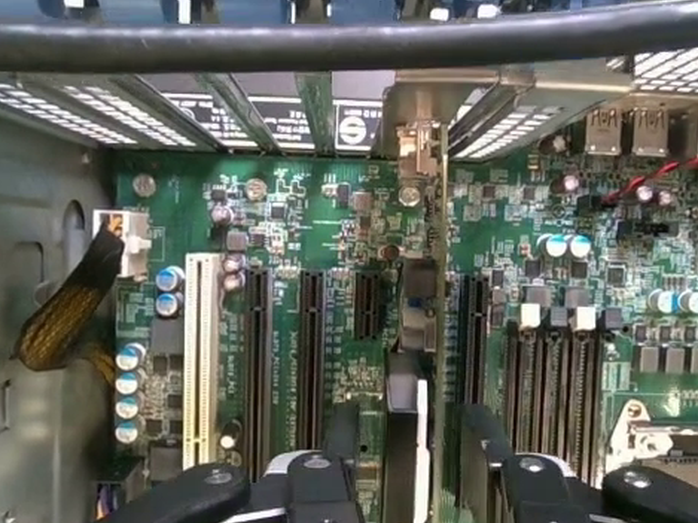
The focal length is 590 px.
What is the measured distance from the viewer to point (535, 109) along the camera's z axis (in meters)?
0.131

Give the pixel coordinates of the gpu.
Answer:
[420, 292]

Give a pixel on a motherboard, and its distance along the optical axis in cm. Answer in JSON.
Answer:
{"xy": [636, 248], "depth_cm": 22.5}

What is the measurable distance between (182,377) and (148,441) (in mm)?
27

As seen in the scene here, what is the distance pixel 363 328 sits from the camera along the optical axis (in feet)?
0.717

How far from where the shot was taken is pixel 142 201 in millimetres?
223

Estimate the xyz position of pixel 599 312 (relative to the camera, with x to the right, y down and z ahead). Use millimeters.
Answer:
(98, 20, 225)

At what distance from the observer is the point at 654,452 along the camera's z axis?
22.3cm

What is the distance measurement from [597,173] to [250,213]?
0.134 m

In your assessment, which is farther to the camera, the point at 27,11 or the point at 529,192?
the point at 529,192

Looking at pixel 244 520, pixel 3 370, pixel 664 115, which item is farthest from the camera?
pixel 664 115

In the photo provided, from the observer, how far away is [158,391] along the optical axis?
223mm

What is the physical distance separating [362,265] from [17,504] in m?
0.135

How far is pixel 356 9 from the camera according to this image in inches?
4.01

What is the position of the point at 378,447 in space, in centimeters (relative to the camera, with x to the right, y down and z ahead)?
(1.2, 7.2, 22.5)

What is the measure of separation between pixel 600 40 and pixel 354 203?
0.487ft

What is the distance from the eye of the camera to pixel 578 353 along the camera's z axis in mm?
223

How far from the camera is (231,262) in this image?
21.6 cm

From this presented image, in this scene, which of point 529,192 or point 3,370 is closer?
point 3,370
